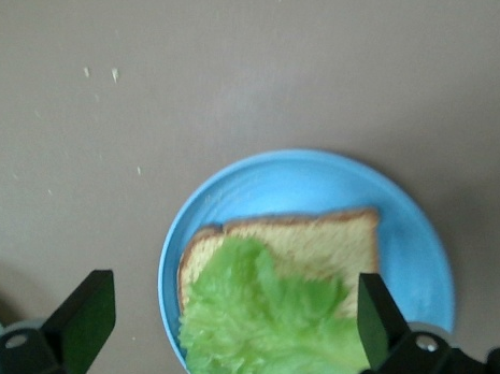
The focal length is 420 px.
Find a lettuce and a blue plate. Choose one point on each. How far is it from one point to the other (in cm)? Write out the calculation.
Lettuce: pixel (259, 328), depth ≈ 25.4 cm
Blue plate: pixel (281, 182), depth ≈ 27.9 cm
Difference across the image ≈ 8.8 cm
Depth difference = 27.9 − 25.4 = 2.5 cm
Straight-line distance = √(difference across the image² + depth difference²) = √(8.8² + 2.5²) = 9.1 cm
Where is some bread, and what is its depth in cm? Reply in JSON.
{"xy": [314, 246], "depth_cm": 26.3}
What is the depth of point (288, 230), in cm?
26.5
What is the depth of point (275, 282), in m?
0.256
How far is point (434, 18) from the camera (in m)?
0.267
